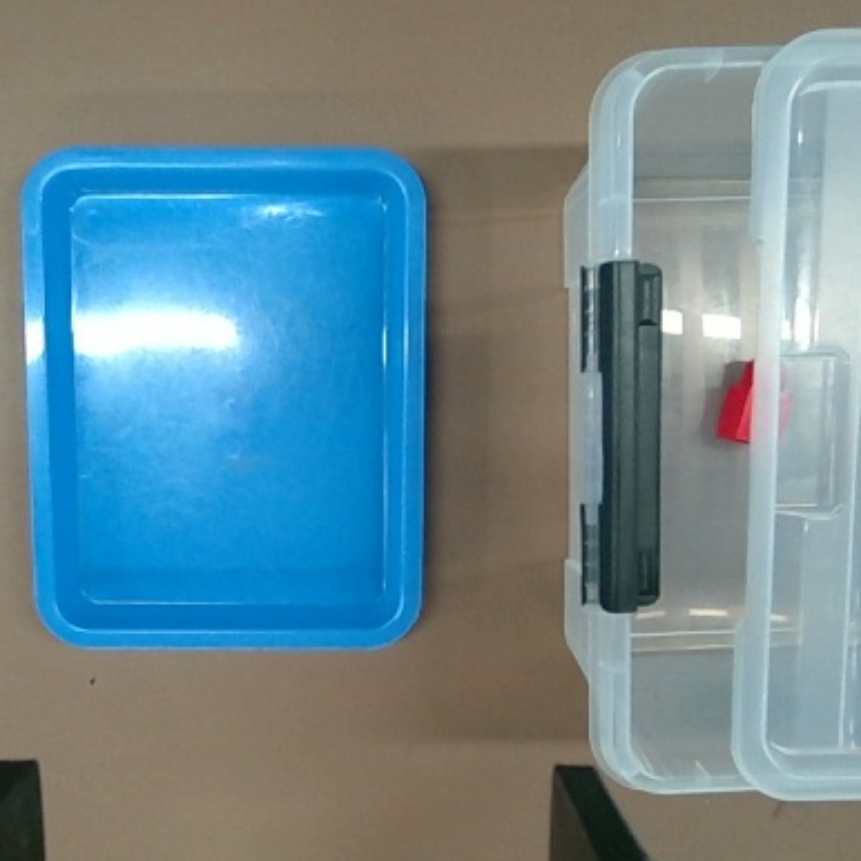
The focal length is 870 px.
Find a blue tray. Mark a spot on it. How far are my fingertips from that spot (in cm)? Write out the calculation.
Where the fingertips would meet: pixel (296, 816), depth ~ 16.4 cm
Blue tray: pixel (226, 295), depth ~ 59.4 cm
Ahead = object depth - fingertip depth = 59.4 - 16.4 = 43.0 cm
Right of the fingertips ~ -7.5 cm
Down from the fingertips ~ -19.5 cm
Distance = sqrt(ahead**2 + right**2 + down**2) = sqrt(43.0**2 + (-7.5)**2 + (-19.5)**2) = 47.8 cm
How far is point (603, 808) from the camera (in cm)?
13.2
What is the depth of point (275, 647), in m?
0.625
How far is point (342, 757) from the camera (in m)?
0.636
